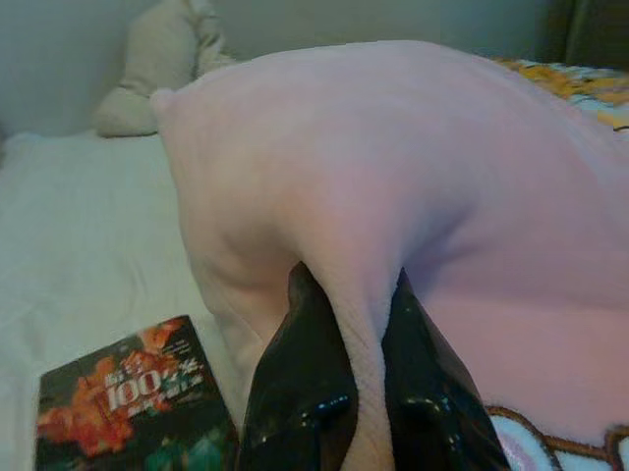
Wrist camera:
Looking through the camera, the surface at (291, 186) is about 0.084 m away.
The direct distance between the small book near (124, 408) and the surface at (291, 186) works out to 0.345 m.
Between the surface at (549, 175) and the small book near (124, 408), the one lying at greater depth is the small book near (124, 408).
